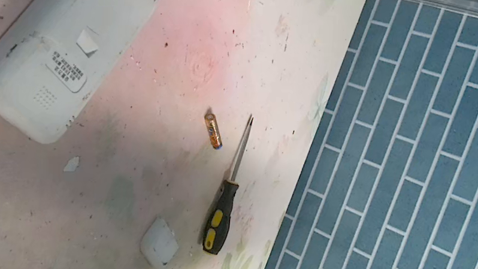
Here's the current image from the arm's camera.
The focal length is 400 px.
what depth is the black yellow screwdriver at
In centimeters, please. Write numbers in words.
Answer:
Forty-seven centimetres.
